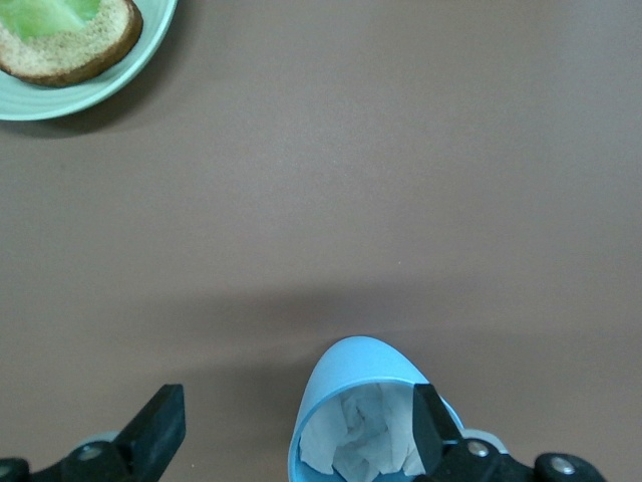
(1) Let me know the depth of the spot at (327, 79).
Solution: 25.5 cm
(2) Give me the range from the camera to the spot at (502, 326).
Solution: 26.6 cm
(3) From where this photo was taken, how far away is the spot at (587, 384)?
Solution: 26.8 cm
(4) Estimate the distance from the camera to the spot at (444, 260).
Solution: 26.3 cm
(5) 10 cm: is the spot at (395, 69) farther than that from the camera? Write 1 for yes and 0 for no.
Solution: 1
